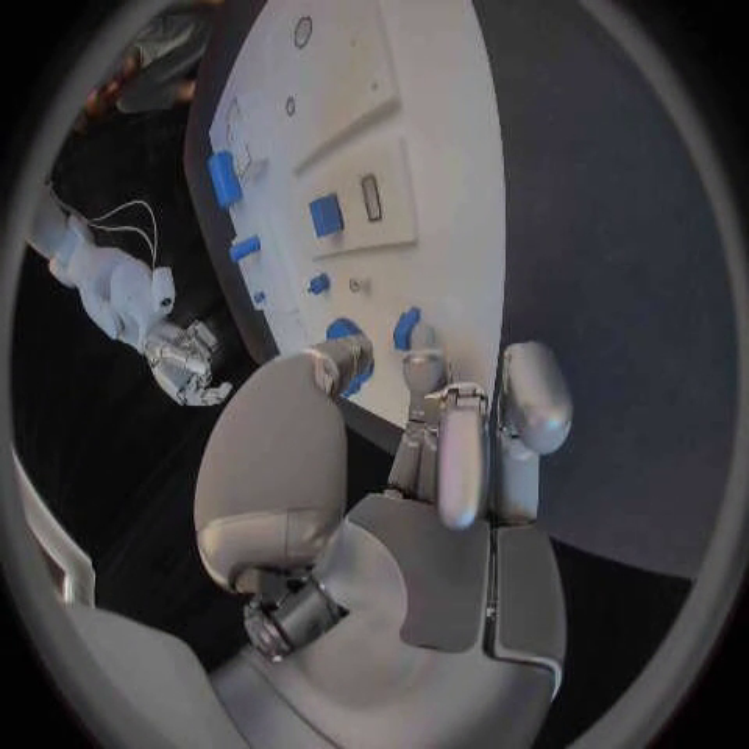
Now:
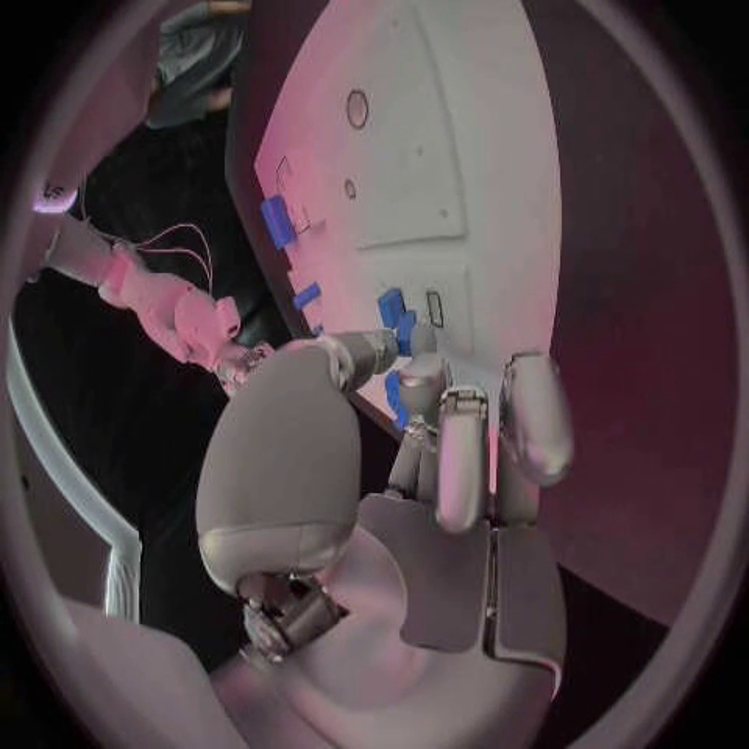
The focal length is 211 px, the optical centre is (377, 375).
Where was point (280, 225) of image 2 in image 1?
[225, 180]
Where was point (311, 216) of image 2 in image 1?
[252, 152]
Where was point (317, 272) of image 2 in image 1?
[256, 220]
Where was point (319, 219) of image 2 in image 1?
[261, 157]
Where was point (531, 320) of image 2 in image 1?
[479, 173]
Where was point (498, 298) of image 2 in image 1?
[439, 160]
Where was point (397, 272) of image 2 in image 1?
[332, 176]
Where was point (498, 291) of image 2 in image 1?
[438, 151]
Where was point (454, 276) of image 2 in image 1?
[389, 148]
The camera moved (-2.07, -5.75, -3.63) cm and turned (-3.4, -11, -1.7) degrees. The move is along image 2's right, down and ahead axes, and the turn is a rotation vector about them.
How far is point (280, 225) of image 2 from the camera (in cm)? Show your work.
Match in image 1: (225, 180)
Lens distortion: too large to triangulate
Depth: about 24.0 cm
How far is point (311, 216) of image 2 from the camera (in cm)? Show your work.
Match in image 1: (252, 152)
Lens distortion: too large to triangulate
Depth: about 18.5 cm
